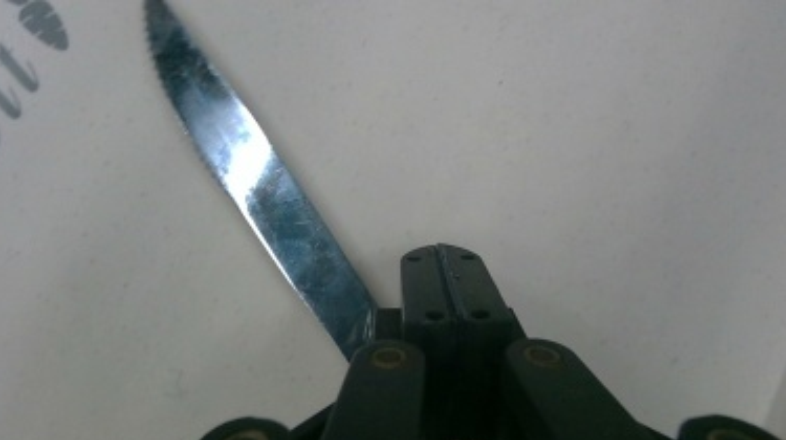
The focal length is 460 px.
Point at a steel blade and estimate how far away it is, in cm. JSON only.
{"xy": [235, 149], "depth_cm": 11.3}
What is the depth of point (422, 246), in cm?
11.6
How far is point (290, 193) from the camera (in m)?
0.113
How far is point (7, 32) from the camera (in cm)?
11.1
